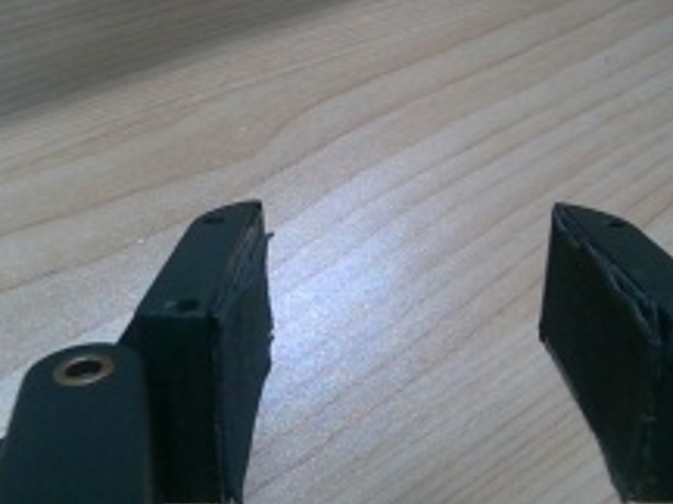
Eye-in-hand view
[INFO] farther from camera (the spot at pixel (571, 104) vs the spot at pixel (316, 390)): spot at pixel (571, 104)
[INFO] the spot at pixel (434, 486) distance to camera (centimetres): 13
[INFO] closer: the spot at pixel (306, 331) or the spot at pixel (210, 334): spot at pixel (210, 334)
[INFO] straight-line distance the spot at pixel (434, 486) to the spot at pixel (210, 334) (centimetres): 7
